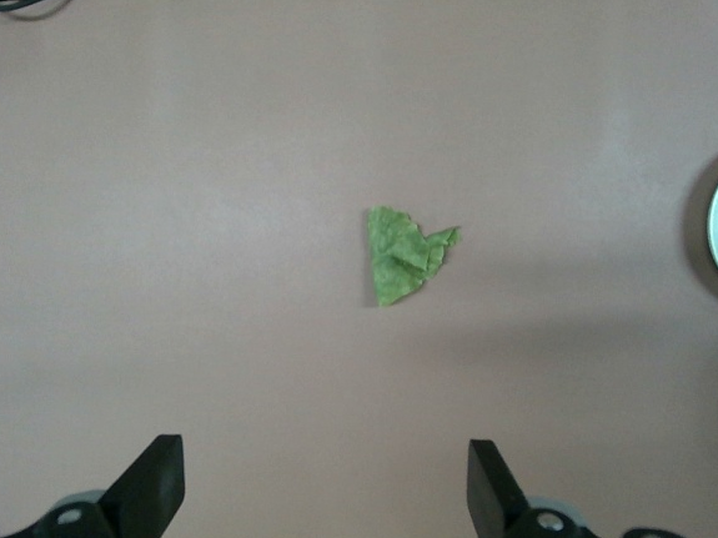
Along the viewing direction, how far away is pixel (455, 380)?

About 56.3 cm.

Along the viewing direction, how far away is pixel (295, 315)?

About 57.2 cm.

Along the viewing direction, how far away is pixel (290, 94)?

About 56.5 cm.

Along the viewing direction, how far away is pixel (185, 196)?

About 57.5 cm.

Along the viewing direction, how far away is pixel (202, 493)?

About 58.4 cm.

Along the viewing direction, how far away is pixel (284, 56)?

About 56.4 cm.

